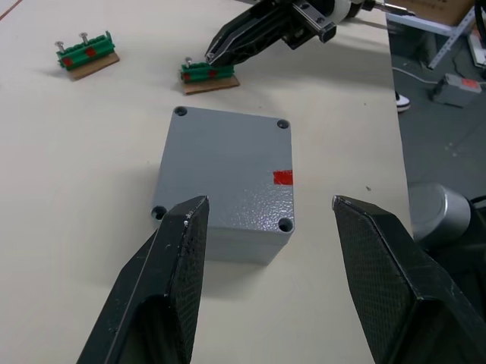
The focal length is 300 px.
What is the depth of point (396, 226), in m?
0.070
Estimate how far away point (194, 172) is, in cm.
15.9
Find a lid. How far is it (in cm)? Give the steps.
Pixel: (220, 156)
Endpoints: (161, 163), (292, 180)
Apparent span = sqrt((292 - 161)**2 + (180 - 163)**2) = 132 px
Real span ~ 7.1 cm
Depth = focal length * real span / apparent span = 300 * 7.1 / 132 = 16.1 cm
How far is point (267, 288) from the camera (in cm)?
18.6
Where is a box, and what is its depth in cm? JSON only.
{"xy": [228, 178], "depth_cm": 16.0}
